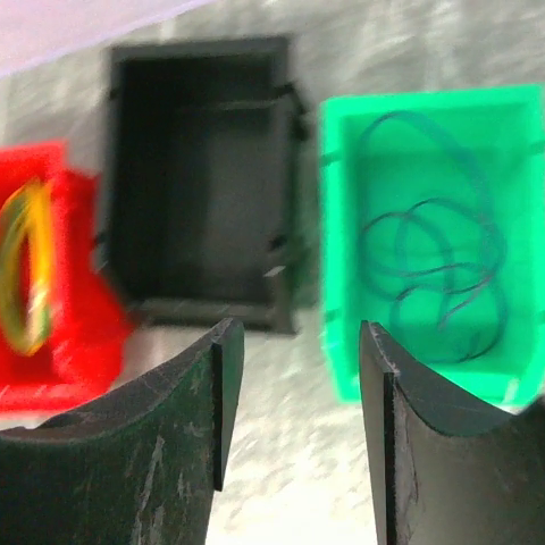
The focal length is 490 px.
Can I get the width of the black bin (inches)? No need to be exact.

5

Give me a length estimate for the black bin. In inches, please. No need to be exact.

7

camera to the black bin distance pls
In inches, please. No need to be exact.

14

